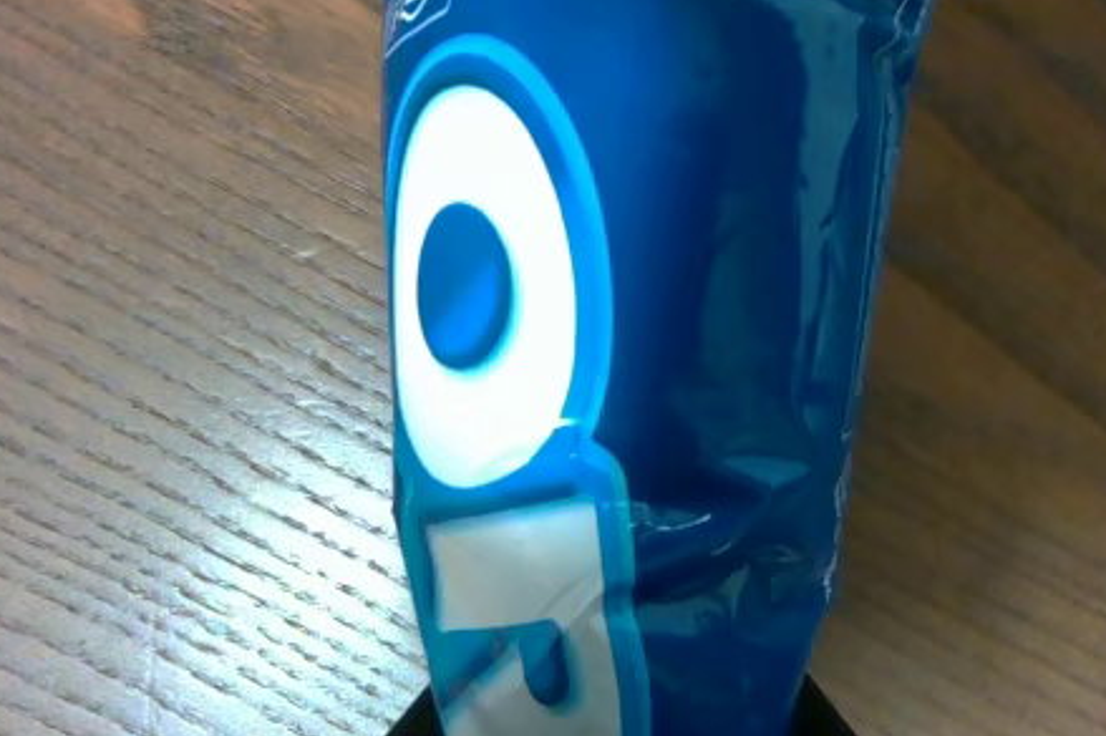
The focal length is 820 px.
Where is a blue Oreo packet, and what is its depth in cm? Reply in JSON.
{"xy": [646, 86], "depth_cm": 5.7}
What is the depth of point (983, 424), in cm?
10.5
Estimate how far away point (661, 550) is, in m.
0.060
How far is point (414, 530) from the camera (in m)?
0.066
